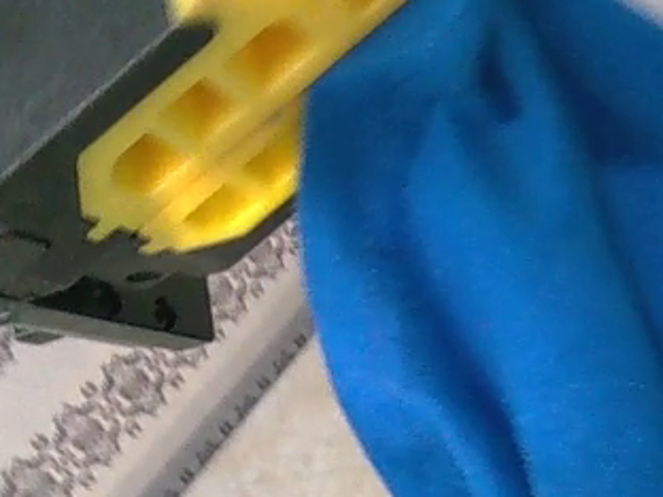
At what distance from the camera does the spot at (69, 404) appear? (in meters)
About 0.749 meters.

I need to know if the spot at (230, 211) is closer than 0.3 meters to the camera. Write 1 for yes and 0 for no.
1

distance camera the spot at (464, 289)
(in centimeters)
About 13.4 centimeters.

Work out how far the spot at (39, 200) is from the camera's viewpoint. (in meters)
About 0.112 meters.

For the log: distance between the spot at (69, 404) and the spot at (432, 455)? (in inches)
About 25.6 inches.

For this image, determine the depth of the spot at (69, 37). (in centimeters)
About 10.6 centimeters.

